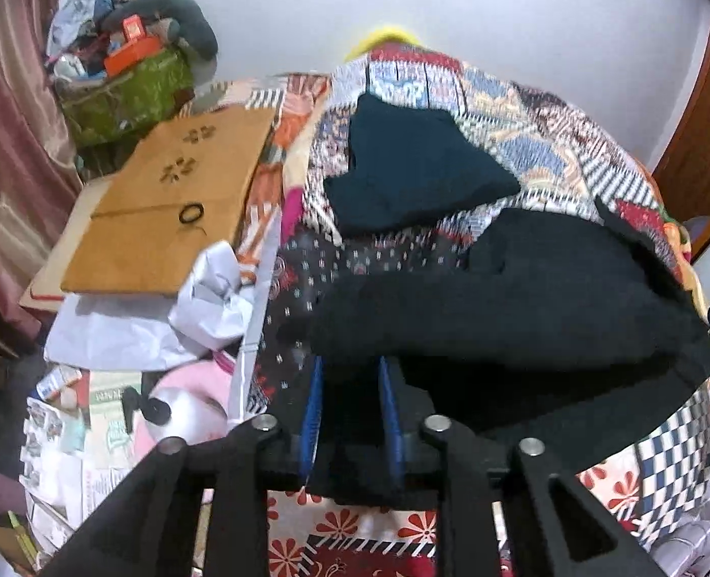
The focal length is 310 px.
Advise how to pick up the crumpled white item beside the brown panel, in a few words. Pinch it gently to avoid tearing.
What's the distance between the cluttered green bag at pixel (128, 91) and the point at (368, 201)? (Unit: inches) 47.9in
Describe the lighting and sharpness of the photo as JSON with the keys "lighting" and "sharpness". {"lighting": "indoor, moderately bright", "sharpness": "slightly soft"}
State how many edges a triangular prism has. Nine edges
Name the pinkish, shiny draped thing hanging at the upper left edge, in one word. Curtain
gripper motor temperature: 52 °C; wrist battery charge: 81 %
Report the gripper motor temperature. 52 °C
